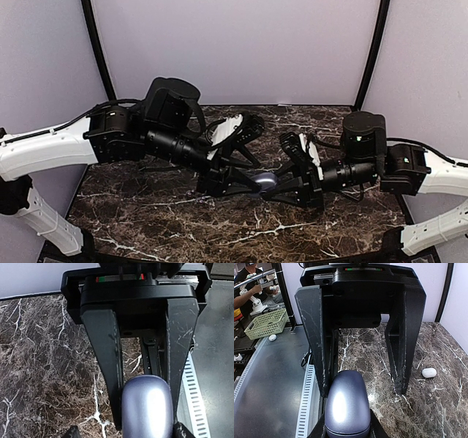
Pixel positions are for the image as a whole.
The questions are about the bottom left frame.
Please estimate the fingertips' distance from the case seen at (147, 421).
1.7 cm

